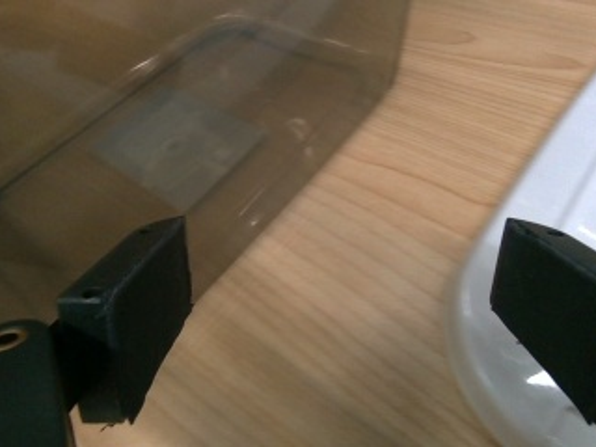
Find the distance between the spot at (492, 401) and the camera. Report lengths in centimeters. 10.1 centimeters
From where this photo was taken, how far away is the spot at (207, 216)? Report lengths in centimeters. 15.7 centimeters
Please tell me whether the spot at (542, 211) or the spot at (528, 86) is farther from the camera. the spot at (528, 86)
